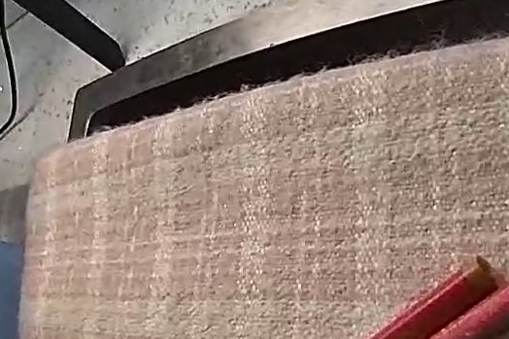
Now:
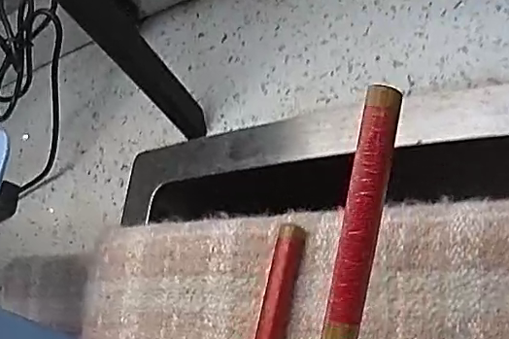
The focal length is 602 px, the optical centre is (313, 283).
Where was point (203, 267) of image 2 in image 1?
[90, 171]
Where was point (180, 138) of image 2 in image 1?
[106, 71]
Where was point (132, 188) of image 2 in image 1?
[74, 119]
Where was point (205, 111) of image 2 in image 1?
[122, 45]
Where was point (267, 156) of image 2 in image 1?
[165, 76]
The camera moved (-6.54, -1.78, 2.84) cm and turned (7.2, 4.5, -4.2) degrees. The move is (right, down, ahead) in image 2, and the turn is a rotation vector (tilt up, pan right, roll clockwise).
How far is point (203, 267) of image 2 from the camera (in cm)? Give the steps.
Same point in image 1: (90, 171)
Lens distortion: too large to triangulate
Estimated depth ≈ 18.9 cm
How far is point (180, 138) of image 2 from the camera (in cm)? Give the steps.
Same point in image 1: (106, 71)
Lens distortion: too large to triangulate
Estimated depth ≈ 27.5 cm
